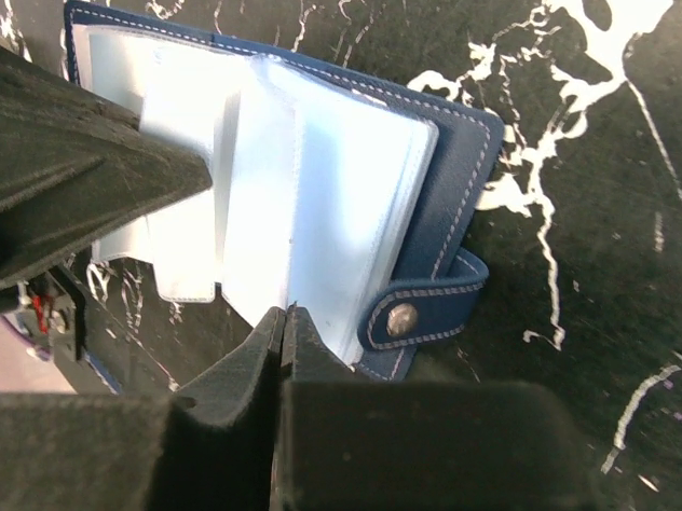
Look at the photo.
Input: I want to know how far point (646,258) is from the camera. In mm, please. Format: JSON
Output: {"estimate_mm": 122}
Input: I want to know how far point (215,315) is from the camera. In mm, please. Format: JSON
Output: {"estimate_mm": 241}
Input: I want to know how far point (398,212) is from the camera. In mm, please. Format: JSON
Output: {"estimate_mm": 140}
